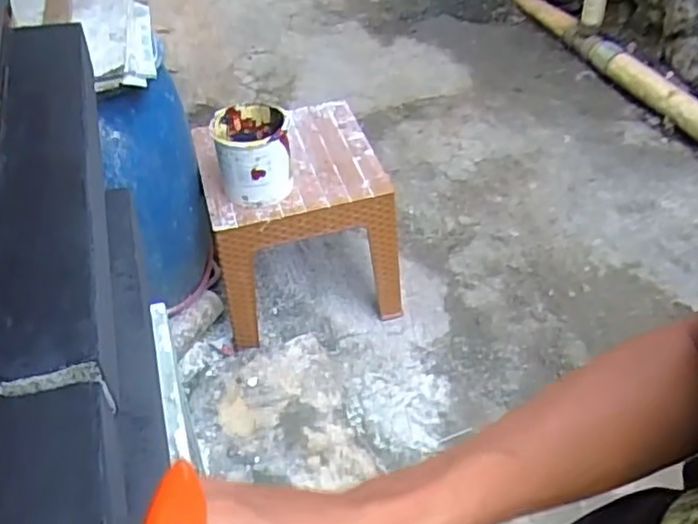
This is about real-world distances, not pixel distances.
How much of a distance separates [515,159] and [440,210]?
0.492 m

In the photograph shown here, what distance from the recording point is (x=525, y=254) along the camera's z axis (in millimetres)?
2236

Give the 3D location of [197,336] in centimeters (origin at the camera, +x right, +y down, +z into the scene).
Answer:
(-42.0, 20.7, 186.3)

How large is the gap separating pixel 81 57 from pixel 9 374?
1.616 feet

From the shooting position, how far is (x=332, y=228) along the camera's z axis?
1.685 metres

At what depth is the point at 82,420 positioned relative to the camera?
0.459m

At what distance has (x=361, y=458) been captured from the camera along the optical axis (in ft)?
5.343

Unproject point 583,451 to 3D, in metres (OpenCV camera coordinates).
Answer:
(0.126, 0.102, 0.362)

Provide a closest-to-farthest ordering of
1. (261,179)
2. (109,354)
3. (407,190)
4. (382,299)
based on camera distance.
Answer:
(109,354) → (261,179) → (382,299) → (407,190)

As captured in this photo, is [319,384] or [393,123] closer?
[319,384]

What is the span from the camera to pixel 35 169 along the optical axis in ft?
2.179

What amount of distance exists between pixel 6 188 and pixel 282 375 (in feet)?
3.955

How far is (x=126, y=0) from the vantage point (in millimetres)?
1528

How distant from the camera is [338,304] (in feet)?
6.665

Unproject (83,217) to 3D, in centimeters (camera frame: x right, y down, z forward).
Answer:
(-24.4, -4.1, 61.6)

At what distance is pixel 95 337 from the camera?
509 mm

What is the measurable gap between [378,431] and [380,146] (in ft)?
4.333

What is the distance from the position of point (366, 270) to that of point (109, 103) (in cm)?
107.0

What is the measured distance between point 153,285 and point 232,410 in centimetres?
37.0

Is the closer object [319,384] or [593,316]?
[319,384]

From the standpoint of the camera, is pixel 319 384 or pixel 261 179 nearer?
pixel 261 179

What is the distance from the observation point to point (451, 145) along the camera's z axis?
2.749 metres

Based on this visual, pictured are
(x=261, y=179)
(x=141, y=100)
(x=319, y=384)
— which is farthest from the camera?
(x=319, y=384)
